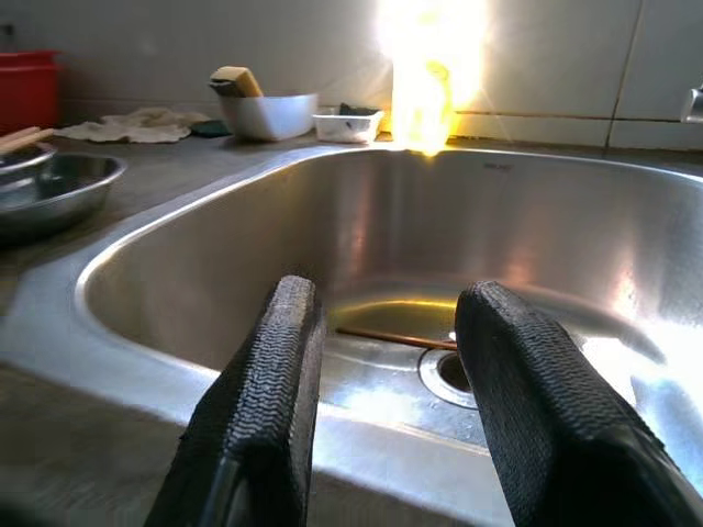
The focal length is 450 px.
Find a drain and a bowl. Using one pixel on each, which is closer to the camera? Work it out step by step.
Drain: pixel (441, 368), depth ≈ 46.5 cm
Bowl: pixel (281, 118), depth ≈ 53.5 cm
Comparison: 46.5 < 53.5
Closer: drain
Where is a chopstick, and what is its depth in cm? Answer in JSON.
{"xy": [25, 137], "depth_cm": 30.8}
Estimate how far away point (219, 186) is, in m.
0.376
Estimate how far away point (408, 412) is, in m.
0.411
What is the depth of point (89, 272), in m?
0.228
